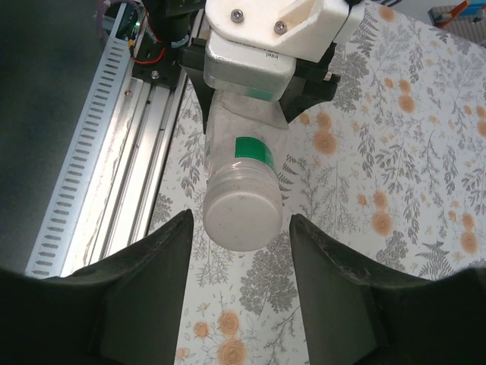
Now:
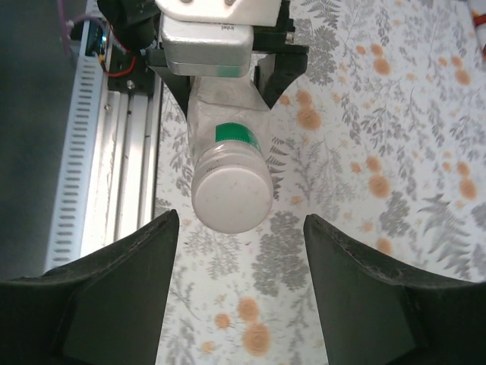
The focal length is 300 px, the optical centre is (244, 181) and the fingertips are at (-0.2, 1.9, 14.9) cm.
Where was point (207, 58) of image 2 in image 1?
[246, 80]
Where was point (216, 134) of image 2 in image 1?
[235, 149]
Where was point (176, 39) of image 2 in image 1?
[220, 58]
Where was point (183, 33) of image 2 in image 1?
[228, 53]
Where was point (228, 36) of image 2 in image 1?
[271, 65]
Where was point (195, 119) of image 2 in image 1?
[215, 125]
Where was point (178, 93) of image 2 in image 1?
[201, 92]
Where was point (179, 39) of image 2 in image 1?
[223, 59]
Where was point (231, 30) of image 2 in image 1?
[275, 58]
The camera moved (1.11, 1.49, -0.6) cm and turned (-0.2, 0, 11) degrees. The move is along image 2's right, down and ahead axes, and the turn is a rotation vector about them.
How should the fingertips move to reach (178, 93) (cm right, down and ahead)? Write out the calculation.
In image 1: (201, 92)
Lens distortion: small
Without the rotation = (201, 92) rotated by (0.2, 0, -11) degrees = (185, 101)
Shift in y = 101 - 93 = 8 px, too small to triangulate
Estimated depth ≈ 23.8 cm
Right of the camera = (x - centre x) × depth / focal length = (178 - 244) × 23.8 / 300 = -5.2 cm
Down from the camera = (y - centre y) × depth / focal length = (93 - 181) × 23.8 / 300 = -7.0 cm
From the fingertips = (right, down, depth) - fingertips = (-5.2, -7.0, 23.8) - (-0.2, 1.9, 14.9) = (-5.0, -8.9, 8.9) cm
Between the fingers? no
